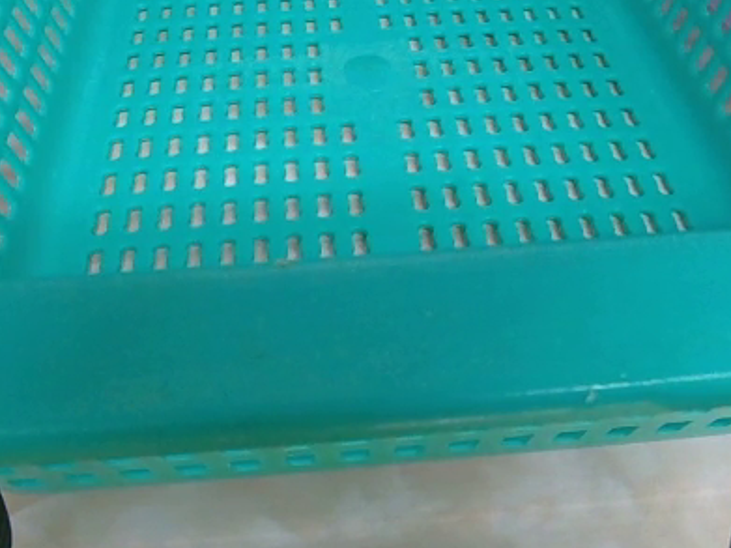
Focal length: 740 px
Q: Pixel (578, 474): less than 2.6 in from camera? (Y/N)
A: N
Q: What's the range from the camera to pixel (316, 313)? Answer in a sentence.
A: Pixel (316, 313) lies at roughly 6.1 cm from the camera.
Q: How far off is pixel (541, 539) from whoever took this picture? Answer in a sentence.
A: In this image, the depth of pixel (541, 539) is roughly 15.4 cm.
